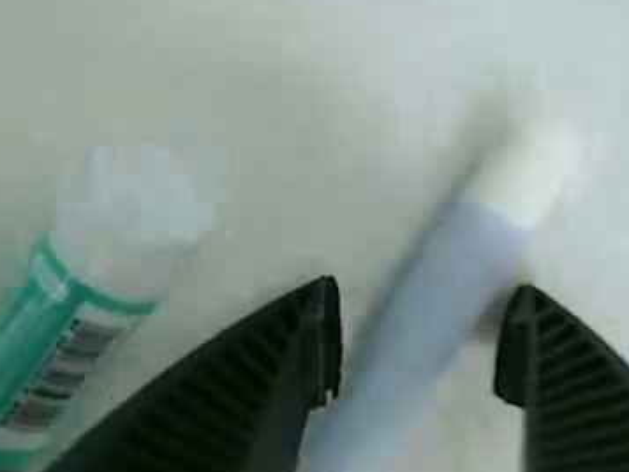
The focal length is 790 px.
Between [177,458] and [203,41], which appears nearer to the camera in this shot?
[177,458]

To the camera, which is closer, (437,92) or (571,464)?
(571,464)

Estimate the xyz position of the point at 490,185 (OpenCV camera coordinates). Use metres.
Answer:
(0.027, -0.008, 0.120)

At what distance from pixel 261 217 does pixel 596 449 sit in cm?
6.2

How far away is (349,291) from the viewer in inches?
5.20

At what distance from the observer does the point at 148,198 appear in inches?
4.91

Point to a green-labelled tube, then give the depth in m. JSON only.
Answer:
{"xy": [32, 351], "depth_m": 0.120}

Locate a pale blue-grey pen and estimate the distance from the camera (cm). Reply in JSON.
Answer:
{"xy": [437, 298], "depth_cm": 12.6}

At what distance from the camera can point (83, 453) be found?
0.095m

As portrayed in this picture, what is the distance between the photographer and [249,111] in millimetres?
124

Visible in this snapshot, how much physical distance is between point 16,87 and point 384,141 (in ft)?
0.191

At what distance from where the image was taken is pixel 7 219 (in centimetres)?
13.5

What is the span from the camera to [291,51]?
0.119 metres

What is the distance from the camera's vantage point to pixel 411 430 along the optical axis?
139mm

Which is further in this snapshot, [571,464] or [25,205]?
[25,205]

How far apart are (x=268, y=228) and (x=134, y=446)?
0.150 ft

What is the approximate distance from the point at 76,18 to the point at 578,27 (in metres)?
0.075

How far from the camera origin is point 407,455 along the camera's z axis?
0.460ft

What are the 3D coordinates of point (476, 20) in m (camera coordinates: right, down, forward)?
(0.024, -0.032, 0.113)
